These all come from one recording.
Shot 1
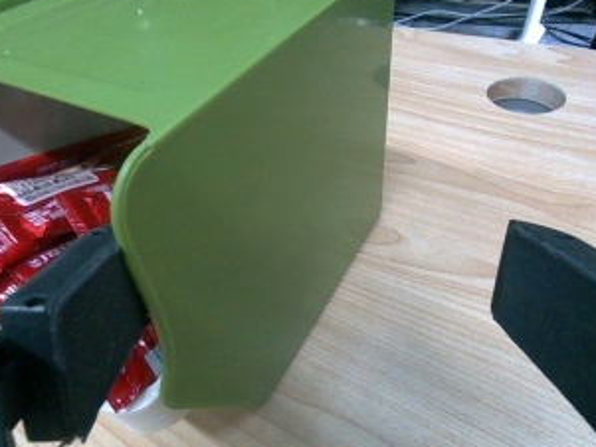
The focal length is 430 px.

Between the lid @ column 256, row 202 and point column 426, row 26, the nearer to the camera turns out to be the lid @ column 256, row 202.
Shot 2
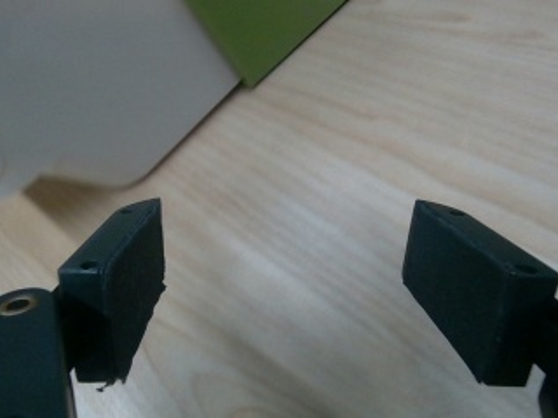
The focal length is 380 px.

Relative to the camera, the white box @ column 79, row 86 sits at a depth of 12 cm.
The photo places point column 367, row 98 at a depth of 18 cm.
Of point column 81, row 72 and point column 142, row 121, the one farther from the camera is point column 142, row 121.
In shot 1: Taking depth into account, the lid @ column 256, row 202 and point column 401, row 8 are 210 cm apart.
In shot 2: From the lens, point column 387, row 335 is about 12 cm away.
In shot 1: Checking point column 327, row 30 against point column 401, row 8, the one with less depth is point column 327, row 30.
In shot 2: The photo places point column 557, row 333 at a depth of 7 cm.
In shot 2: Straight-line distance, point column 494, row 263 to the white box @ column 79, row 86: 12 cm.
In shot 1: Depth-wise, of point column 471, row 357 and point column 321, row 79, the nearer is point column 321, row 79.
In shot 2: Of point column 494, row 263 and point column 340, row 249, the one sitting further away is point column 340, row 249.
